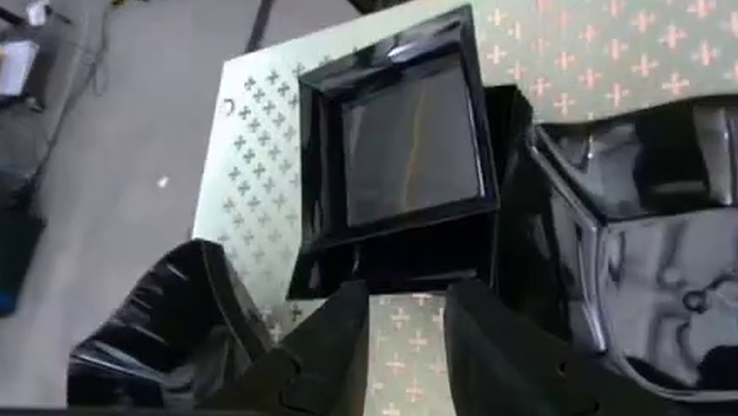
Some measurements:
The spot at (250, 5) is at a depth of 2.06m.
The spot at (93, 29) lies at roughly 2.75m from the camera.
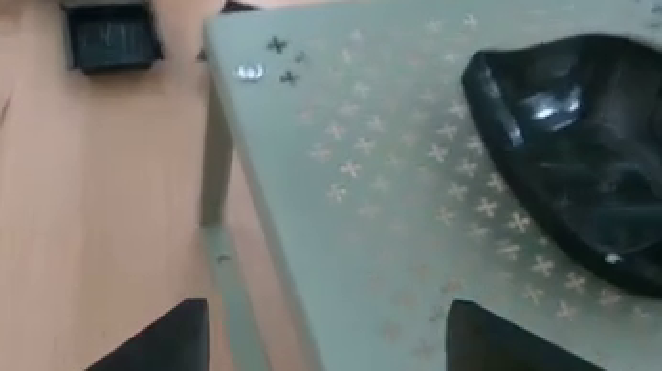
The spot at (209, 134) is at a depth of 0.28m.
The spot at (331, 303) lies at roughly 0.18m from the camera.
